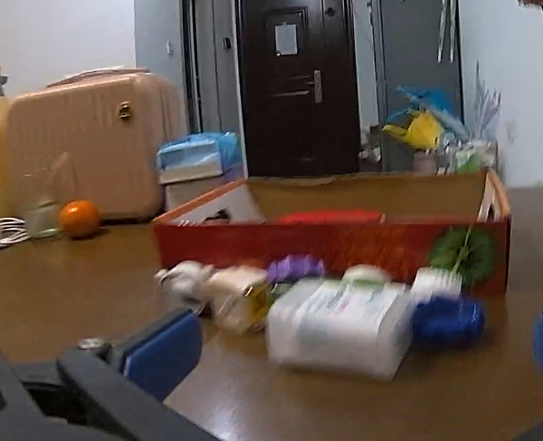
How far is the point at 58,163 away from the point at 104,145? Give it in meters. 0.088 meters.
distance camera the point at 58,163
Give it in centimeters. 78.9 centimeters.
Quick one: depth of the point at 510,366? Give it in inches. 11.4 inches.
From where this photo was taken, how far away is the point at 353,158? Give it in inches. 198.3 inches.
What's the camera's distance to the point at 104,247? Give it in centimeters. 69.5 centimeters.
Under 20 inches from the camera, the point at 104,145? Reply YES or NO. NO.
